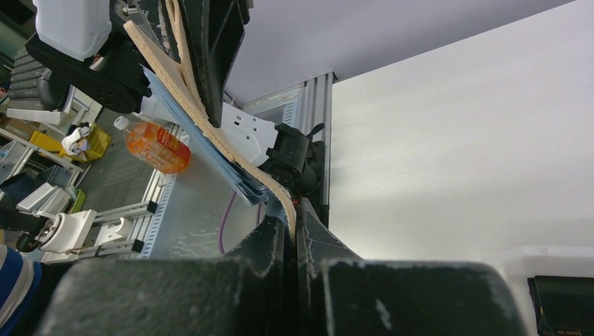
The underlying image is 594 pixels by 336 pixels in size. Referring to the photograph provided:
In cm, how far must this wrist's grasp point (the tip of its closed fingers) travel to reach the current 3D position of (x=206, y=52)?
8.7

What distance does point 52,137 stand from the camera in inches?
129.95

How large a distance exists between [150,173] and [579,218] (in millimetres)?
2667

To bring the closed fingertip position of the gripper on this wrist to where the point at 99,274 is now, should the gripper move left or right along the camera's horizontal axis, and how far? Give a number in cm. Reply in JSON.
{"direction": "left", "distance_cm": 2.0}

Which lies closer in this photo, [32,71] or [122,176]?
[32,71]

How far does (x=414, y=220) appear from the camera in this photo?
46.4 centimetres

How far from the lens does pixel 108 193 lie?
272.7 cm

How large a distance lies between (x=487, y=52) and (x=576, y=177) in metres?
0.28

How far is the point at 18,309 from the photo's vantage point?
31.43 inches

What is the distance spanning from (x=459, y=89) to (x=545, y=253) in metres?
0.33

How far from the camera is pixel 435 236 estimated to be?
0.44 meters

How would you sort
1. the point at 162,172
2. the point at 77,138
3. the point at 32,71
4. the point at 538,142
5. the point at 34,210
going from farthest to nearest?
1. the point at 77,138
2. the point at 34,210
3. the point at 162,172
4. the point at 32,71
5. the point at 538,142

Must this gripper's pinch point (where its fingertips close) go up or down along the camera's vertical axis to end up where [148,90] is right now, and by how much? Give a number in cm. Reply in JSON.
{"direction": "up", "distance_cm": 12.1}

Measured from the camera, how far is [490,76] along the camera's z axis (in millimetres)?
525

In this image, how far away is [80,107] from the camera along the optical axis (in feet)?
11.47

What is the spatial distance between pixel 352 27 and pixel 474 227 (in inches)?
18.49

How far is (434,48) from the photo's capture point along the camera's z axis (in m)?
0.67

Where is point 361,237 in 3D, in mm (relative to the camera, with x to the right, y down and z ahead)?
(108, 112, 492)

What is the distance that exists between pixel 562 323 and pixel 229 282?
435 millimetres

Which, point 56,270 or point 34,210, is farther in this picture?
point 34,210

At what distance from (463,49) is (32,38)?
2.223ft

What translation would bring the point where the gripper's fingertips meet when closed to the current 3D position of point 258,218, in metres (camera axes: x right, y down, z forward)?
(-0.072, 0.081, 0.457)

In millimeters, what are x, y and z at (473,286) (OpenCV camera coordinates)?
(19, 13, 32)

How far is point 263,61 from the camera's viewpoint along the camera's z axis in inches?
29.69

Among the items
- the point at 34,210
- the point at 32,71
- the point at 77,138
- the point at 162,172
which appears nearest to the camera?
the point at 32,71

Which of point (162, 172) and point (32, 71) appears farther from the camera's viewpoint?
point (162, 172)

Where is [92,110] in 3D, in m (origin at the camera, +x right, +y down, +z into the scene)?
(-2.447, -0.711, 3.626)
